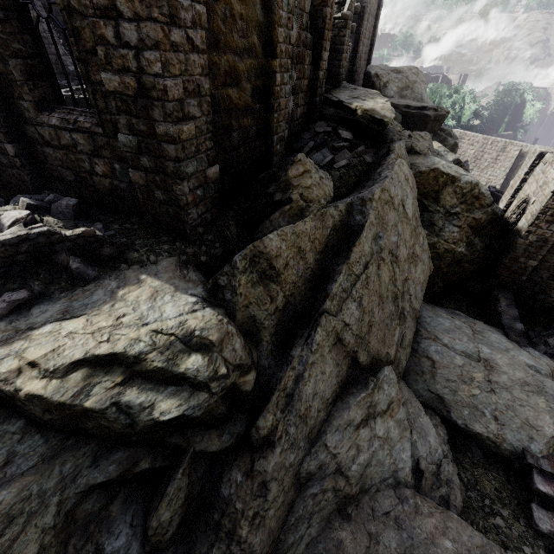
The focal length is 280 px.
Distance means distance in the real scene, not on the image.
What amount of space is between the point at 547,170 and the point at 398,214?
10.6m

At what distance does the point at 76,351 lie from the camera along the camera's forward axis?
13.6 feet

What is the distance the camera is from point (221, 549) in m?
4.47

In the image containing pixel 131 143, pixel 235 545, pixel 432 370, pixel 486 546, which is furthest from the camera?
pixel 432 370

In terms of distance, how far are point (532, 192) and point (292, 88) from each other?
14.1 metres

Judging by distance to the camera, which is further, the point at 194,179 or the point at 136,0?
the point at 194,179

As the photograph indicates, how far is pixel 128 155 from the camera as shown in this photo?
18.4 ft

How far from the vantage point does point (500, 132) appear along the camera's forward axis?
4981 centimetres

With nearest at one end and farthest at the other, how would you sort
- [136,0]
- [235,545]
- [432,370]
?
[136,0] → [235,545] → [432,370]

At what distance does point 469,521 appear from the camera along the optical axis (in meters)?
7.84

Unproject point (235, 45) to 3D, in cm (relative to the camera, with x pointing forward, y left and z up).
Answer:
(629, 95, 526)

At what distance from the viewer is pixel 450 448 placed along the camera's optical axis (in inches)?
372

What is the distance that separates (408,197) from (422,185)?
3.64 metres

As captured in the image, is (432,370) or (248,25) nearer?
(248,25)

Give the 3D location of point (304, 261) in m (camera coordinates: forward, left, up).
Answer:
(7.11, -0.70, 0.39)

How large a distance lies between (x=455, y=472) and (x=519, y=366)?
4.96 metres

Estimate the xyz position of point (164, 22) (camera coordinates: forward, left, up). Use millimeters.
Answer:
(4180, 1705, 3847)

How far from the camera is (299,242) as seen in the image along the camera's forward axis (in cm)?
687

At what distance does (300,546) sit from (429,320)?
984 centimetres

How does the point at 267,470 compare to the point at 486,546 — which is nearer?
the point at 267,470

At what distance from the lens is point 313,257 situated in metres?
7.53

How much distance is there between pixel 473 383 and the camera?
10.2 m

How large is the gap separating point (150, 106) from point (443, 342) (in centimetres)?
1261
